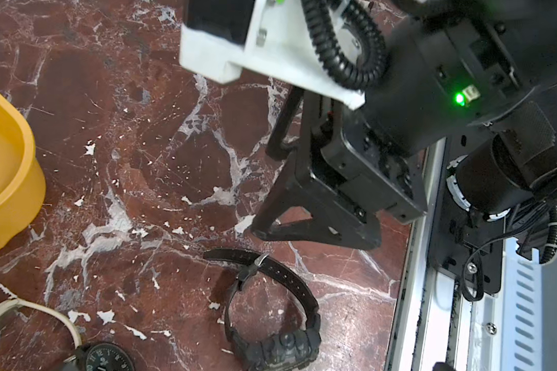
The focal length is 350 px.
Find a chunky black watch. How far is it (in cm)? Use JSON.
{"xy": [285, 353], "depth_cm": 22.9}
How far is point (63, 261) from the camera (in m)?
0.274
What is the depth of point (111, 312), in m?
0.265
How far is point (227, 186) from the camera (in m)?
0.330
